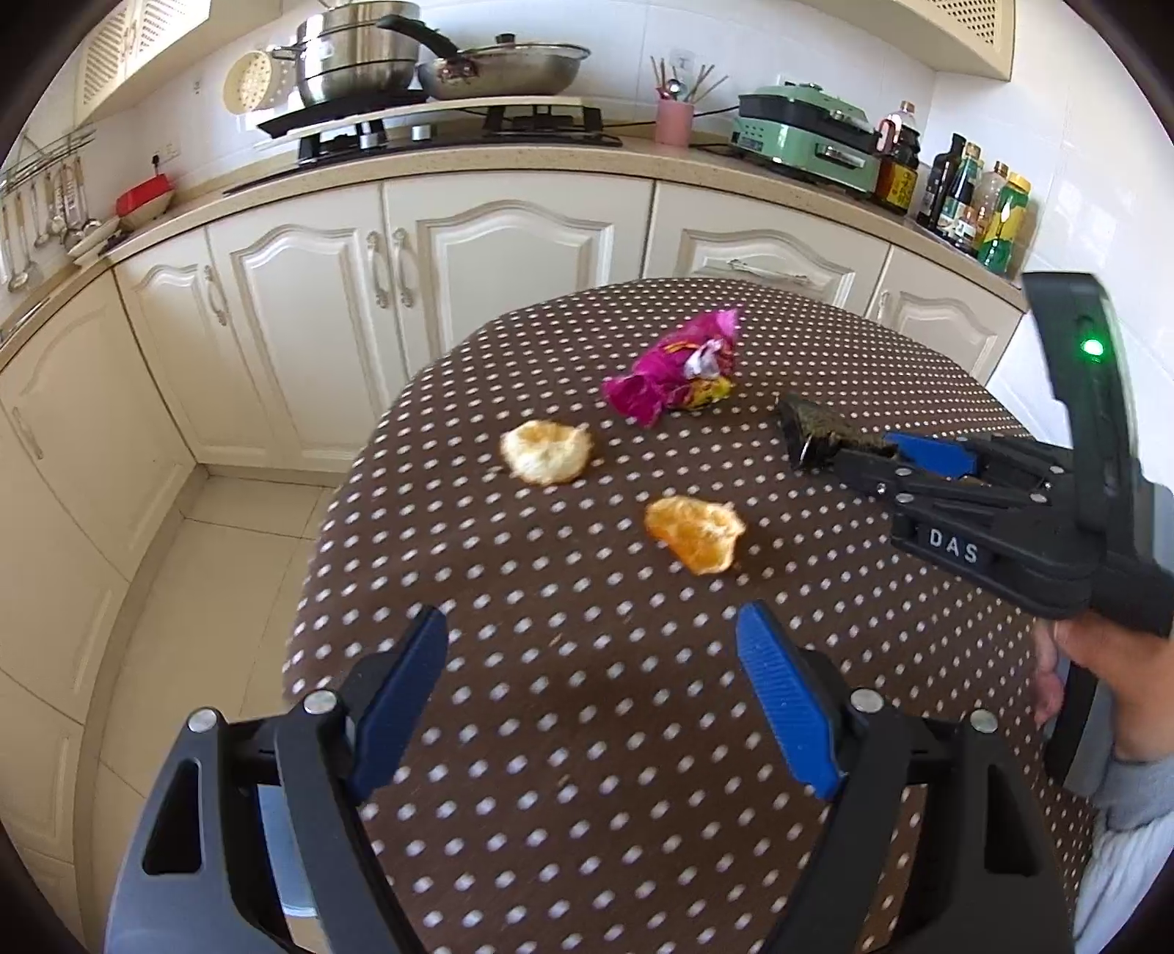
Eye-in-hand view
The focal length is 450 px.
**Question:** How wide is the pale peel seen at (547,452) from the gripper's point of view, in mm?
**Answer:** 39 millimetres, roughly.

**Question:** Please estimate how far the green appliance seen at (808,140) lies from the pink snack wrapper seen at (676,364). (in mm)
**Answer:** That's roughly 711 millimetres.

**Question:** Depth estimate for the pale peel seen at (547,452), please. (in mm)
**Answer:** About 188 millimetres from the camera.

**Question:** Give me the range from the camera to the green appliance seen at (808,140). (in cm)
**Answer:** Looks like 53.1 centimetres.

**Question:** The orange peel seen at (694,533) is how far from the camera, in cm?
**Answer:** Its depth is about 16.8 centimetres.

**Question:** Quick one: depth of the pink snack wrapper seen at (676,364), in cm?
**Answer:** I'd estimate 20.8 centimetres.

